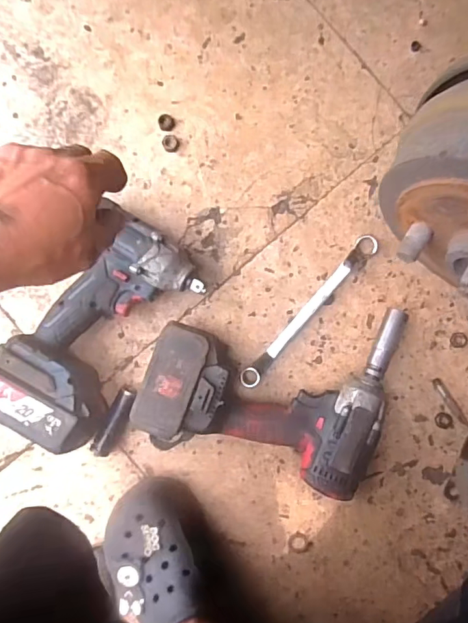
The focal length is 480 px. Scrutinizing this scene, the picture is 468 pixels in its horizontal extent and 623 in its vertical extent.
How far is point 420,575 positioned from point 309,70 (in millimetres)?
593

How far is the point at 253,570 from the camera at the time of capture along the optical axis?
0.524 m

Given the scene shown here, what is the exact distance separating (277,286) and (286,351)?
7.6cm

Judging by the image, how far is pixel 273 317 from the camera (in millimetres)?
548

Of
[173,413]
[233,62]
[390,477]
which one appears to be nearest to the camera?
[173,413]

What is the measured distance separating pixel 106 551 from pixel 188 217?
37.0 centimetres

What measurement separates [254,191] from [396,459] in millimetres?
348

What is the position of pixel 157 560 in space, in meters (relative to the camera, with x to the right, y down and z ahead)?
(-0.074, 0.249, 0.478)

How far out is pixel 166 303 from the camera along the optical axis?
56.0cm

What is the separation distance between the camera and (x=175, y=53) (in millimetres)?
581

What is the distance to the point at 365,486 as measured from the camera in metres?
0.521

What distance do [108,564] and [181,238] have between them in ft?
1.171

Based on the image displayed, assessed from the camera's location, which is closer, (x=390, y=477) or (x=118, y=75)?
(x=390, y=477)

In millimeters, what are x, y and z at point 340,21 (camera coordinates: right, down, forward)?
(126, -335, 566)

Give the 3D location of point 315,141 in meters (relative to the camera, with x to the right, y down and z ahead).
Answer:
(0.096, -0.194, 0.559)

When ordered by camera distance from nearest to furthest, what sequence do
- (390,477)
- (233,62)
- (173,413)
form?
(173,413)
(390,477)
(233,62)

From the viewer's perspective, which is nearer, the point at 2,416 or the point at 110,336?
the point at 2,416

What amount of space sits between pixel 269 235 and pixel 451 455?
1.070 ft

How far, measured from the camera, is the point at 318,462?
0.475m

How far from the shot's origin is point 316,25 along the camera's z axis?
0.568m

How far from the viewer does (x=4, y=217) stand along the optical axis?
0.275 metres

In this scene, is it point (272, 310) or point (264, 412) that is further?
point (272, 310)

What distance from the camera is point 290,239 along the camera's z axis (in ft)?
1.812
